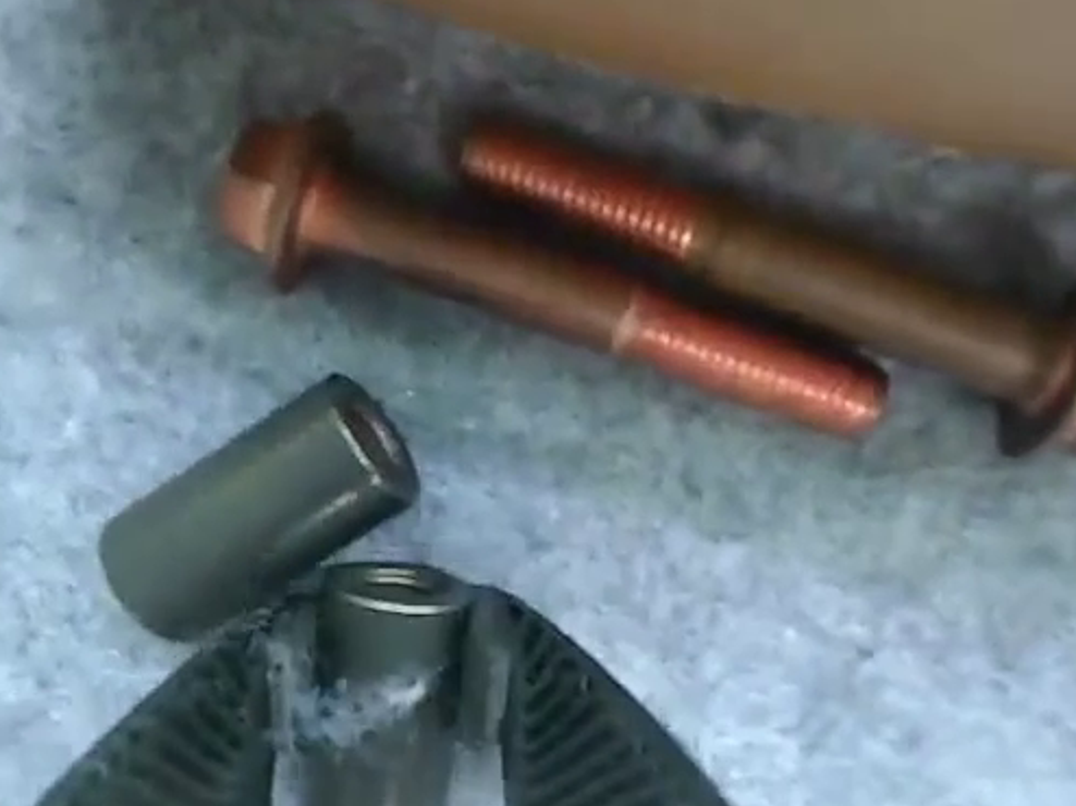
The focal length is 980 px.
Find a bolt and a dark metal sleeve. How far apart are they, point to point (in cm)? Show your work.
Bolt: pixel (288, 203), depth: about 10.0 cm
Dark metal sleeve: pixel (312, 475), depth: about 10.6 cm
Difference across the image: about 2.8 cm
Depth difference = 10.6 - 10.0 = 0.6 cm
Distance = sqrt(difference across the image^2 + depth difference^2) = sqrt(2.8^2 + 0.6^2) = 2.9 cm
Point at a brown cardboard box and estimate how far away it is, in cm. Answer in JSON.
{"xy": [1000, 40], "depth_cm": 6.2}
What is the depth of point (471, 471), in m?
0.117
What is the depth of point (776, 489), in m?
0.112
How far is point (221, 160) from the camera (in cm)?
11.4
